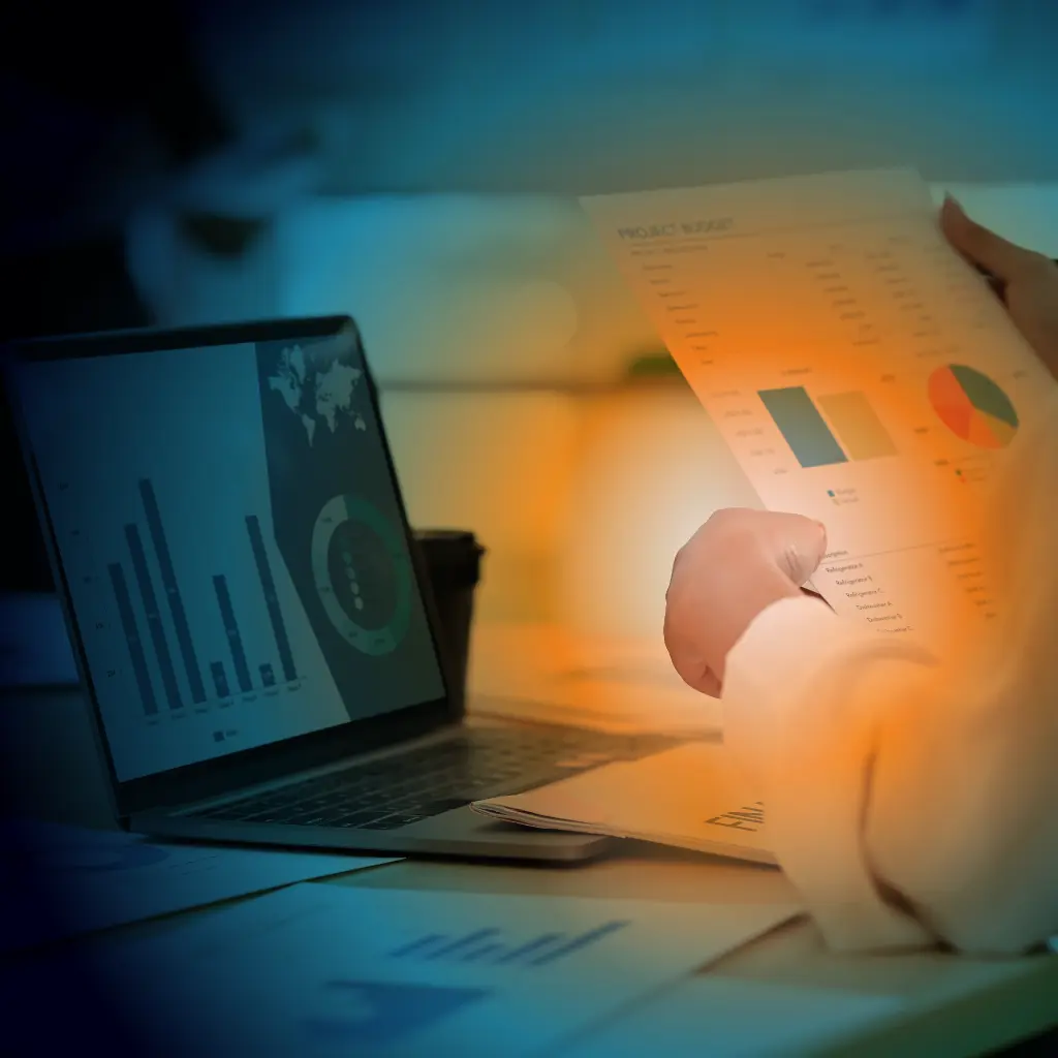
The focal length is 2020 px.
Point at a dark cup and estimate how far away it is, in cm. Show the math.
Location: (453, 595)
Edge pixels: (446, 529), (461, 707)
Span in pixels = √((461 − 446)² + (707 − 529)²) = 179 px
Physical span ≈ 10.3 cm
Depth = focal length × physical span / span in pixels = 2020 × 10.3 / 179 = 116.2 cm
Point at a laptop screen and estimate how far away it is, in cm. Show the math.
Location: (227, 545)
Edge pixels: (142, 351), (310, 733)
Span in pixels = √((310 − 142)² + (733 − 351)²) = 417 px
Physical span ≈ 21.3 cm
Depth = focal length × physical span / span in pixels = 2020 × 21.3 / 417 = 103.2 cm
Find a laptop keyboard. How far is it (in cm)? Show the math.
Location: (433, 779)
Edge pixels: (195, 817), (670, 741)
Span in pixels = √((670 − 195)² + (817 − 741)²) = 481 px
Physical span ≈ 24.0 cm
Depth = focal length × physical span / span in pixels = 2020 × 24.0 / 481 = 100.8 cm
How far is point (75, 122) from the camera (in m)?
1.108
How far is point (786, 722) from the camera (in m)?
0.802
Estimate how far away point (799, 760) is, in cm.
79.6
